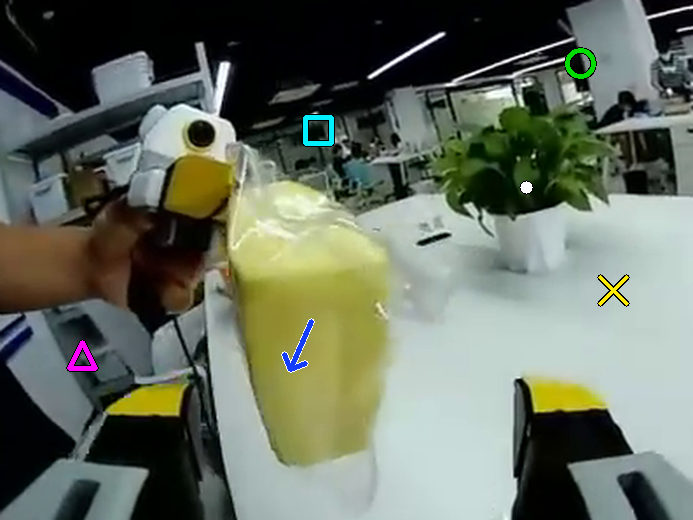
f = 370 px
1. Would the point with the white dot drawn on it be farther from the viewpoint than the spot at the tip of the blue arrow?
Yes
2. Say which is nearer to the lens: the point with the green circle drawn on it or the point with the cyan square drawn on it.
Looking at the point with the green circle drawn on it and the point with the cyan square drawn on it, what sits nearer the lens is the point with the green circle drawn on it.
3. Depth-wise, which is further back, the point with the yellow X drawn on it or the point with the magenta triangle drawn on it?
Measured from the camera, the farther of the point with the yellow X drawn on it and the point with the magenta triangle drawn on it is the point with the magenta triangle drawn on it.
